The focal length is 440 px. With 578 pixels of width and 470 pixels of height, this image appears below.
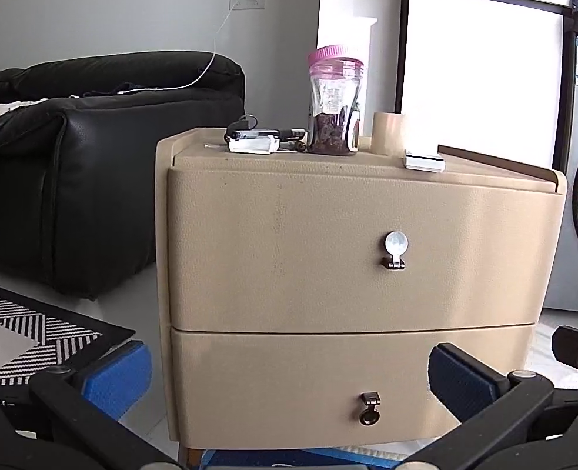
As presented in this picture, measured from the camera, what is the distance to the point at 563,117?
997 mm

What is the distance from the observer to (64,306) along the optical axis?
982mm

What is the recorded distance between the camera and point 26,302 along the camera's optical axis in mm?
973

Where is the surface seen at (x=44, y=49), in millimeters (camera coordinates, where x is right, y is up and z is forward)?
(-1419, 1078, 2102)

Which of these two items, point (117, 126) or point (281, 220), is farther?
point (117, 126)

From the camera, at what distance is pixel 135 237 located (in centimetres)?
107.8

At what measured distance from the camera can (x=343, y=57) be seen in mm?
449

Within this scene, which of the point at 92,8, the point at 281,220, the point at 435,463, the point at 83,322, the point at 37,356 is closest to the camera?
the point at 435,463

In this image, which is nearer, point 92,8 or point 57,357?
point 57,357

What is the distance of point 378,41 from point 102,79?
117.0cm

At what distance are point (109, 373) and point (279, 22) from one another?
1.882 meters

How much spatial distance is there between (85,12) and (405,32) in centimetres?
179.0

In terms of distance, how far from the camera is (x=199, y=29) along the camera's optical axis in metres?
1.836

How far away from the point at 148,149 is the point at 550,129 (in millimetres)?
1081

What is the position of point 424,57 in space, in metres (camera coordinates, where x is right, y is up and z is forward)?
(0.369, 0.483, 1.087)

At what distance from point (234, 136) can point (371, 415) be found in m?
0.324

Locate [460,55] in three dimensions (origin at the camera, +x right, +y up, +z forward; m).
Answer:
(0.463, 0.488, 1.057)

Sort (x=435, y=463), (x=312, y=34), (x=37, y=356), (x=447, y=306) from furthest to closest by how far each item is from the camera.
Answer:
(x=312, y=34)
(x=37, y=356)
(x=447, y=306)
(x=435, y=463)

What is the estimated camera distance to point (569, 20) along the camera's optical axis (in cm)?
91.4

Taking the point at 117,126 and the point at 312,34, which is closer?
the point at 117,126

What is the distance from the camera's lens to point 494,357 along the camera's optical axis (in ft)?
1.490

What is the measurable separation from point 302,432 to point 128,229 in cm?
75.8

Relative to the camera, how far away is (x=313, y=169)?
38.3cm
